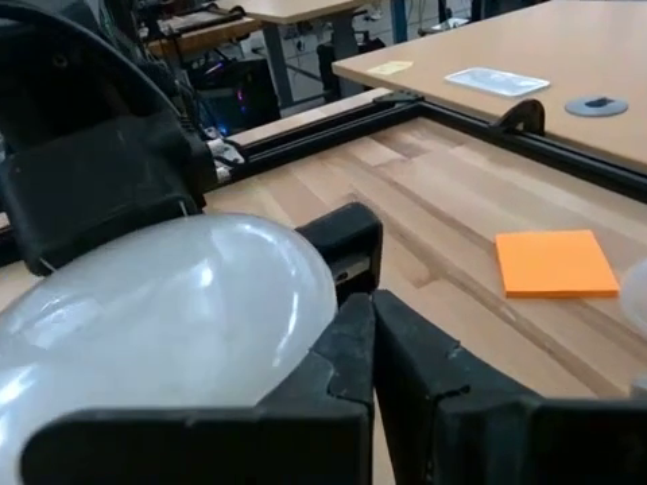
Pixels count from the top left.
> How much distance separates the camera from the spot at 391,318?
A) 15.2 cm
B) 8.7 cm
B)
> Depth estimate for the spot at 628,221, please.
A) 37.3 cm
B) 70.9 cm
A)
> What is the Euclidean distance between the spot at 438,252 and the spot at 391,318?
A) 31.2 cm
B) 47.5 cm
A)
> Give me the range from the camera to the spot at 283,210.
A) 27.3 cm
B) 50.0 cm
B)
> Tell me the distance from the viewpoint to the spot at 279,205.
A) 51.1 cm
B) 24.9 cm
A)
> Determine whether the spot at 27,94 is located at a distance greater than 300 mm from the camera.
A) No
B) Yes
A)
